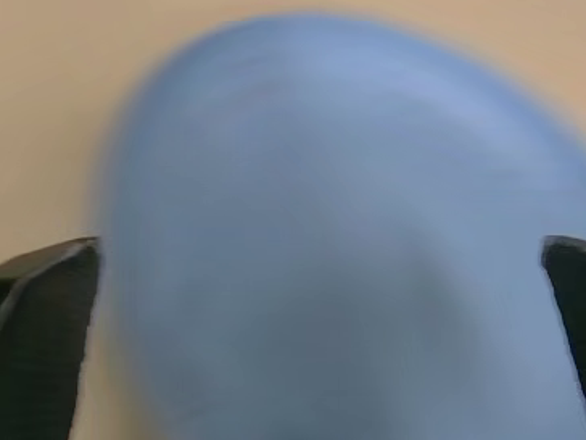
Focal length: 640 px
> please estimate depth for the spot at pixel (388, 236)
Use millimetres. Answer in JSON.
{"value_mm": 205}
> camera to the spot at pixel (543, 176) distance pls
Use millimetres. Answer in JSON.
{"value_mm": 249}
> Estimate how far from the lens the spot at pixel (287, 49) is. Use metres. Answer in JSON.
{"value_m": 0.237}
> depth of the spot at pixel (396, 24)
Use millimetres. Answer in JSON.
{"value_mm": 279}
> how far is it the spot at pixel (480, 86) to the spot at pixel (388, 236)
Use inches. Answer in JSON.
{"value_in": 3.5}
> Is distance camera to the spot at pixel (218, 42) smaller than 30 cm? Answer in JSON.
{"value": true}
